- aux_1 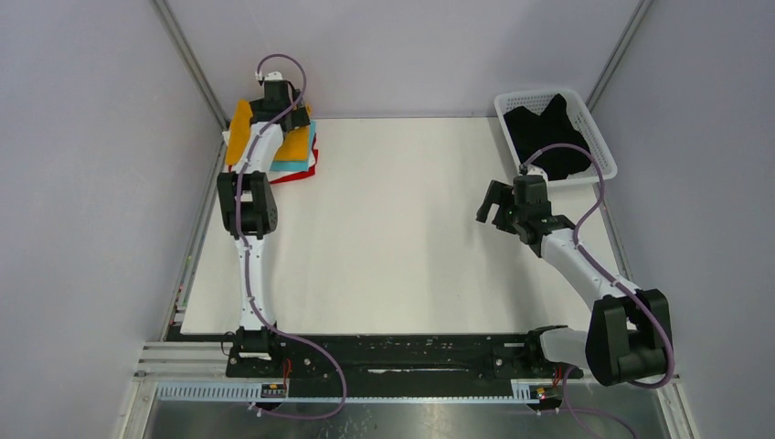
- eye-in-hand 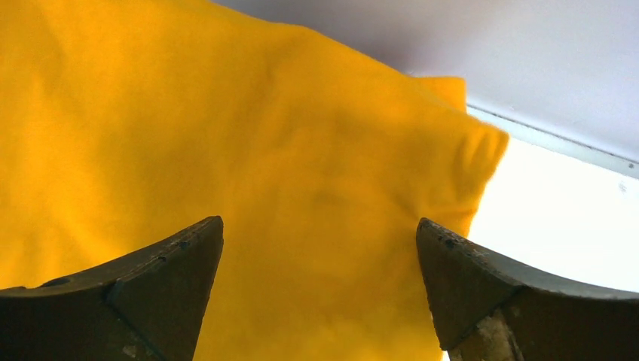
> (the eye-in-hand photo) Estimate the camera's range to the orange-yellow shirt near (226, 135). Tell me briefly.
The camera is 18.0 centimetres from the orange-yellow shirt near (226, 135).
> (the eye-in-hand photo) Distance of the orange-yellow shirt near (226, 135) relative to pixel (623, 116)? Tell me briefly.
About 23.7 centimetres apart.
